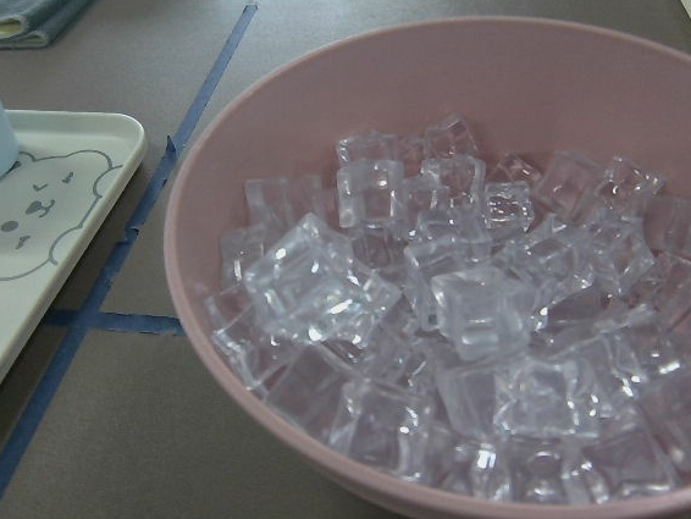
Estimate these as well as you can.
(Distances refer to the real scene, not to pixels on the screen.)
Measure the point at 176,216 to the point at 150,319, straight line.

Around 112 millimetres.

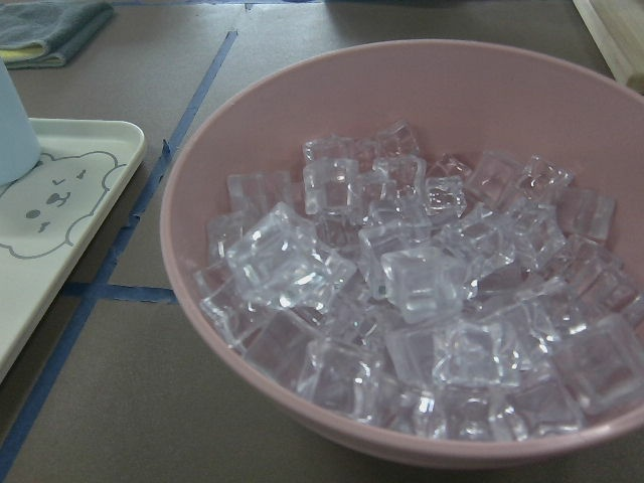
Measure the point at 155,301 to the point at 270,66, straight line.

Around 257 millimetres.

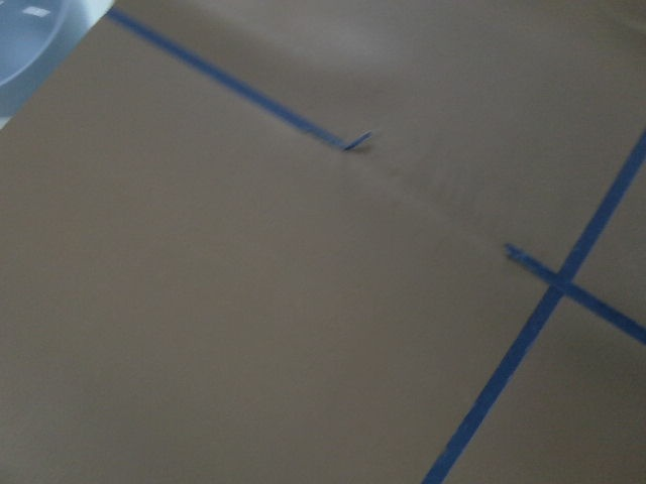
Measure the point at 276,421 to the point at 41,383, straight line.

Around 159 millimetres.

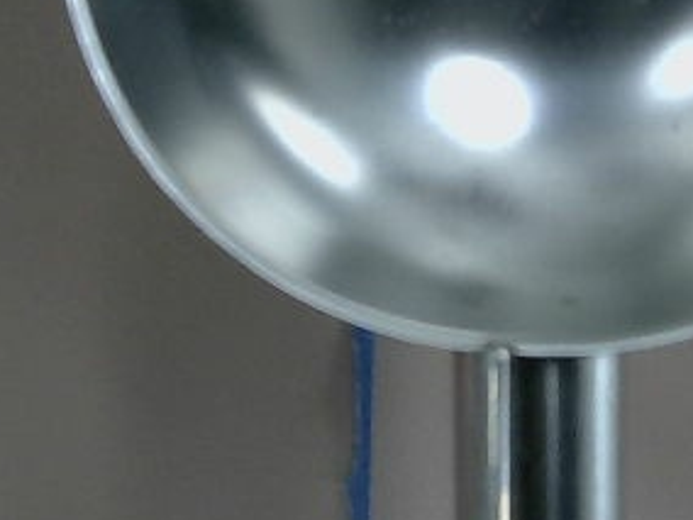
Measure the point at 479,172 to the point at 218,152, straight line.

Around 27 millimetres.

